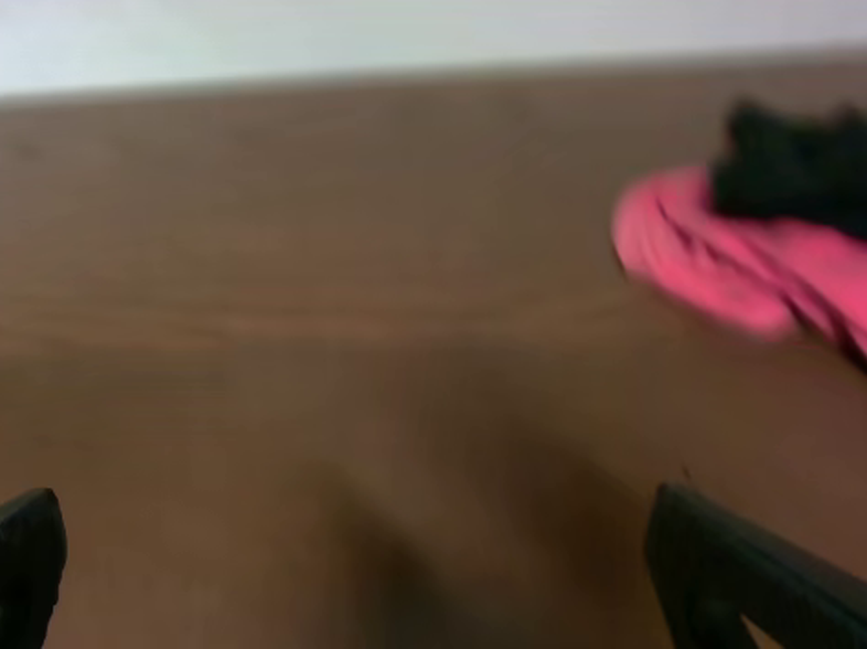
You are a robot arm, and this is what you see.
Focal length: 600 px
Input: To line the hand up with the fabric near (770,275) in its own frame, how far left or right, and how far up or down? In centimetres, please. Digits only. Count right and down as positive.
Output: (+21, +3)
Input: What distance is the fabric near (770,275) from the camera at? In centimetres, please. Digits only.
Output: 29
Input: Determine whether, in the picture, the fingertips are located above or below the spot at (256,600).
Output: above
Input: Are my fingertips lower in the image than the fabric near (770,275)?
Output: yes
